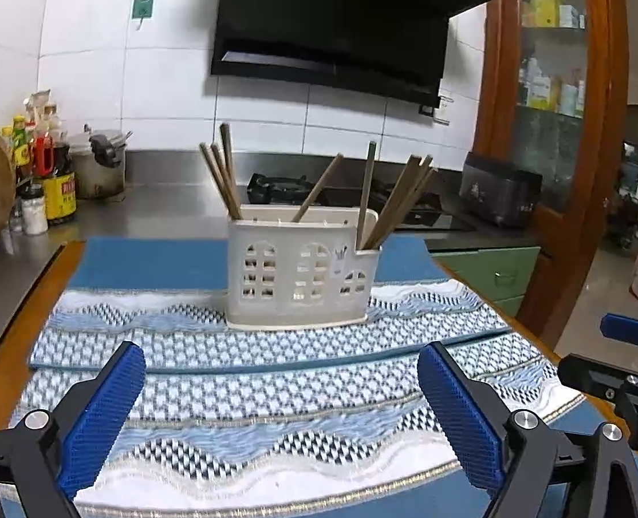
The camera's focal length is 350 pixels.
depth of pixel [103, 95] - 92 cm
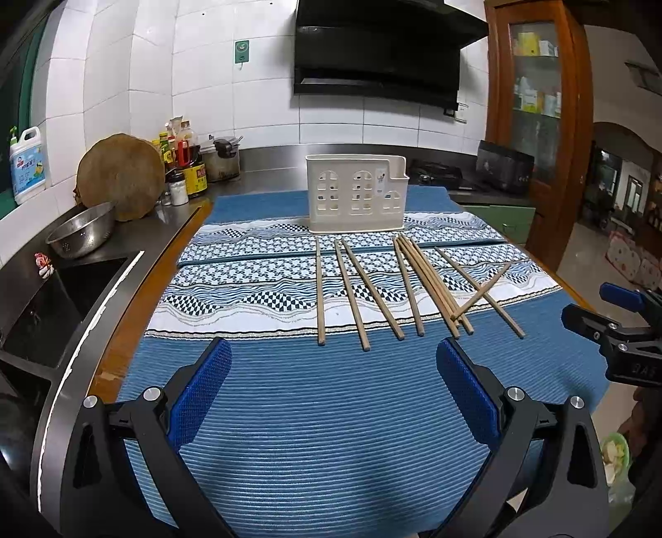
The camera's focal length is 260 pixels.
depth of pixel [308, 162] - 42 cm
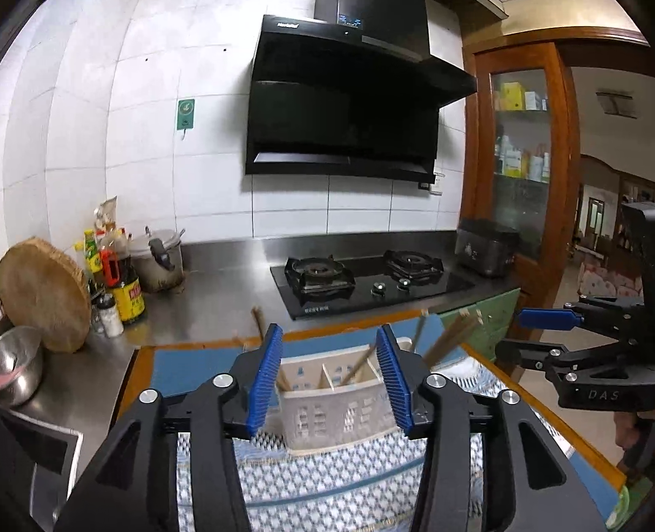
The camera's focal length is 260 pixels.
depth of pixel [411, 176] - 115 cm
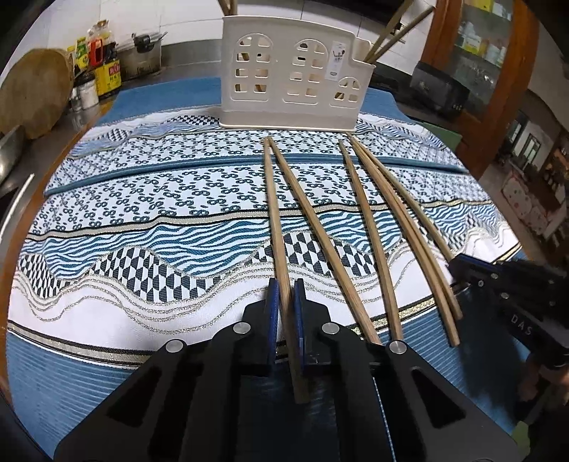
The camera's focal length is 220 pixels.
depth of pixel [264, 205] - 17 cm
